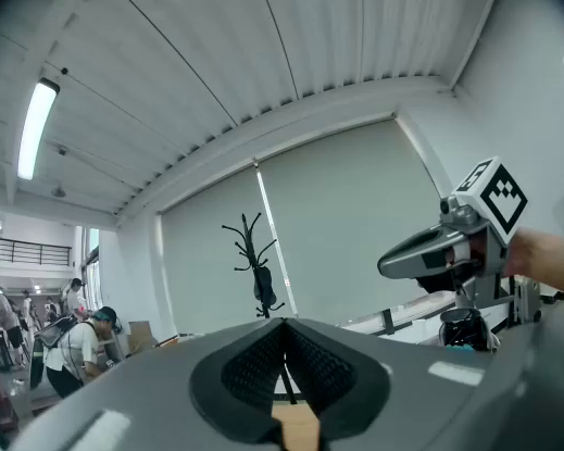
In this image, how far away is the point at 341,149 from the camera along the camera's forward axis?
64.22 inches

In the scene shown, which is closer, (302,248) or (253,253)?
(253,253)

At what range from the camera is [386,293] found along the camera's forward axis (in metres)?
1.245

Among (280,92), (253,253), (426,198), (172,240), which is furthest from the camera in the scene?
(172,240)

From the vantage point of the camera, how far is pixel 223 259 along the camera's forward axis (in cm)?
173.5

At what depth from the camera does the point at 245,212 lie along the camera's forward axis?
1.774 metres

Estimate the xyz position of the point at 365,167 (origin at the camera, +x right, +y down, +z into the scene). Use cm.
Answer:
(84.3, -60.1, 152.7)

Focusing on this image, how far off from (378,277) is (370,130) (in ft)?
5.162

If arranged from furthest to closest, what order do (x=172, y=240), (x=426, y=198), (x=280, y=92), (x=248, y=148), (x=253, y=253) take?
(x=172, y=240), (x=248, y=148), (x=280, y=92), (x=426, y=198), (x=253, y=253)

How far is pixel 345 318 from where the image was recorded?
1297 millimetres

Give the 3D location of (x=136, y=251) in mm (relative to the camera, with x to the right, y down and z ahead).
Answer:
(-2187, 342, 1973)

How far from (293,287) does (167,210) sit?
2.101m

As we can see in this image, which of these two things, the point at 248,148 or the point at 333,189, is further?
the point at 248,148

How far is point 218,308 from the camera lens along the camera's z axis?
1.640 meters

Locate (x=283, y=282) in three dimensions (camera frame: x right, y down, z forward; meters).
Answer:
(0.009, 0.546, 1.517)

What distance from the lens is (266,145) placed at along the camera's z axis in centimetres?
171.4

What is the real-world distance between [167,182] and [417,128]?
117.36 inches

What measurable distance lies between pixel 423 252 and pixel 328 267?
1.380m

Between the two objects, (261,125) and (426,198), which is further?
(261,125)

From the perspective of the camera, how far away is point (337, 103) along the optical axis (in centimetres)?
146.6

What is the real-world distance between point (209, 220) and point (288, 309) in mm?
1363

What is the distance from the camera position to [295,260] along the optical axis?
60.31 inches

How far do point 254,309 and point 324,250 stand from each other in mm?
922
